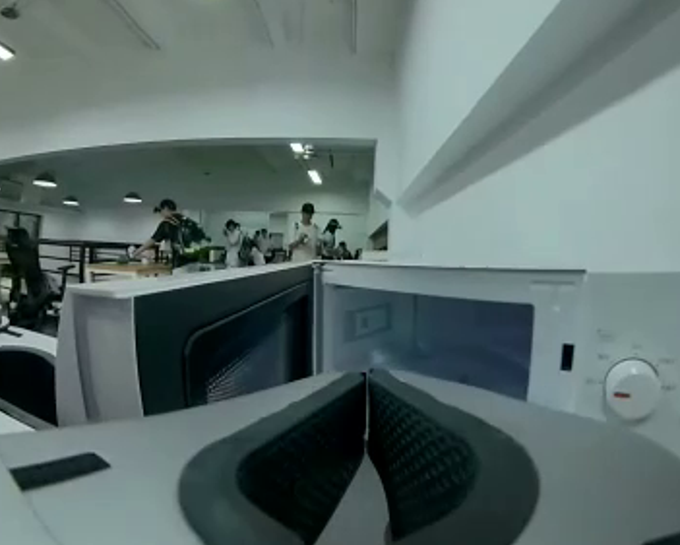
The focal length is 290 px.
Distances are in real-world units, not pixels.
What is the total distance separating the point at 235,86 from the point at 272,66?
1.431 feet

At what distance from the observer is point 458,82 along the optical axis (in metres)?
0.881

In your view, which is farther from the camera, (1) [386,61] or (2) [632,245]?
(1) [386,61]

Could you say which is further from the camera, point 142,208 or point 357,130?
point 142,208

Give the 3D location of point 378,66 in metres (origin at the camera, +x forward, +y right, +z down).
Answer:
(2.507, 0.360, -2.061)

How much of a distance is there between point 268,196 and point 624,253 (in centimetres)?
463.6

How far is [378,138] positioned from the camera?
2.583 m

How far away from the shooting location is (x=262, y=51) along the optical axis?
257.5 centimetres

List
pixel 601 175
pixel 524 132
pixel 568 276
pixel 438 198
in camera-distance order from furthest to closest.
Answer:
pixel 438 198 → pixel 524 132 → pixel 601 175 → pixel 568 276

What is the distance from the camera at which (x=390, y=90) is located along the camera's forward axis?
2524 mm

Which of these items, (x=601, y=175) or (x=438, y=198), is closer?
(x=601, y=175)

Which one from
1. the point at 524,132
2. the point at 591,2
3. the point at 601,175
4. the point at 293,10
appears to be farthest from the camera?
the point at 293,10

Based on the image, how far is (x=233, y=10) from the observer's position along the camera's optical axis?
2.112 m

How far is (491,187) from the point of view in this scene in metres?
1.018

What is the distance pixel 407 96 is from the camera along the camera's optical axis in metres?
1.850

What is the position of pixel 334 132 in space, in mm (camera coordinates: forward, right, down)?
(2609, -74, -1324)

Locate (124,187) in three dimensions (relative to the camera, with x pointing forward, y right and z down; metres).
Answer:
(4.608, -3.911, -1.396)

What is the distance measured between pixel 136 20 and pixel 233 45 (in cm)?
111.3

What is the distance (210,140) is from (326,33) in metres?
1.615

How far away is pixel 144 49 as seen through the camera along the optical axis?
103.79 inches

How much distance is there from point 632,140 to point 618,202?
128 mm

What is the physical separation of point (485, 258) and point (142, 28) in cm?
391.8

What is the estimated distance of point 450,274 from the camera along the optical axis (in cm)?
27.6
